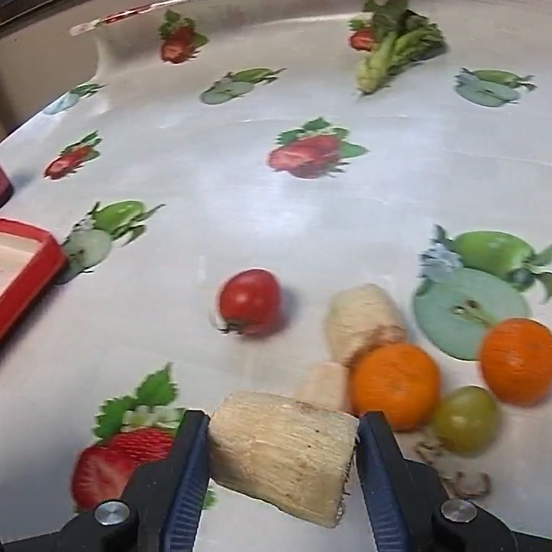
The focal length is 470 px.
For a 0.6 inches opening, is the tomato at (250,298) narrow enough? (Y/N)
N
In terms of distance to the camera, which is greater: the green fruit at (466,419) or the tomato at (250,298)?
The tomato
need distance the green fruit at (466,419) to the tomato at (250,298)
4 inches
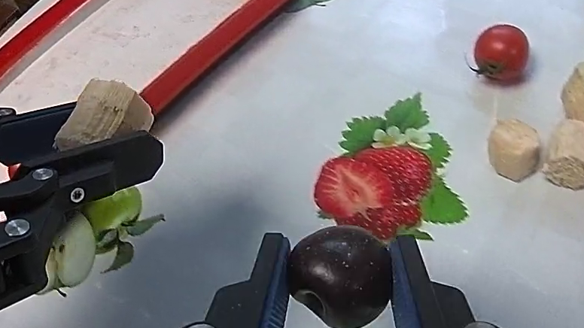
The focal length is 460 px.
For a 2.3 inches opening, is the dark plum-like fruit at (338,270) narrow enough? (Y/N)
Y
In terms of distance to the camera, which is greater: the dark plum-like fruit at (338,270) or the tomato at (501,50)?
The tomato
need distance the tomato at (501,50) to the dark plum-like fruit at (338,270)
7 inches
